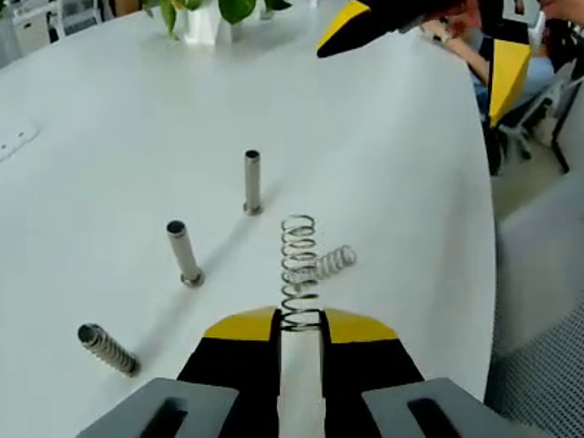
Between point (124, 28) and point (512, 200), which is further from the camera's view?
point (512, 200)

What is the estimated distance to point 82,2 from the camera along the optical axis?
5.856 feet

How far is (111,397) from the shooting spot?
0.146m

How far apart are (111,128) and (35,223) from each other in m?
0.165

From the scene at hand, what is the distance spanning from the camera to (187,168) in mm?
291

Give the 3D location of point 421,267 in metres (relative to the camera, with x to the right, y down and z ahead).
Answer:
(0.108, 0.043, 0.238)

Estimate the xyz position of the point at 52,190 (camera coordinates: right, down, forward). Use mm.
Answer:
(-255, -21, 249)

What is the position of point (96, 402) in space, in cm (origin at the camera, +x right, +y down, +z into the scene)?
(-12.4, 12.4, 14.0)

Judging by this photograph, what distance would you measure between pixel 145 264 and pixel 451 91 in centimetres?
60.8

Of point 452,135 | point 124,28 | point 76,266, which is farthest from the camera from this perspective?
point 124,28

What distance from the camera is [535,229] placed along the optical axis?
221 millimetres

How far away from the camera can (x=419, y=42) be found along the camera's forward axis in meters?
0.800

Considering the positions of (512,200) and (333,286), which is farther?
(512,200)

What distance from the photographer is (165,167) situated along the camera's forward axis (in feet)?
0.953

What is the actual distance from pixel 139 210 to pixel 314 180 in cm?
16.9

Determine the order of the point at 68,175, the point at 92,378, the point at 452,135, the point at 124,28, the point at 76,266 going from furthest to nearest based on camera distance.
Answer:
the point at 124,28 → the point at 452,135 → the point at 68,175 → the point at 76,266 → the point at 92,378

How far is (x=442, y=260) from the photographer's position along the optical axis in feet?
0.798

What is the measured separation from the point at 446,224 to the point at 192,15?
60.4cm

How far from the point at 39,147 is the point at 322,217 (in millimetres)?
371

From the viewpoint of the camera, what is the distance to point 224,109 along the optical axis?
0.374 metres

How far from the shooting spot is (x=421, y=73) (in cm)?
56.3

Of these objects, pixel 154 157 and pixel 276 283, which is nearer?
pixel 276 283

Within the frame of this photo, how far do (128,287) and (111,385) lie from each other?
77 millimetres
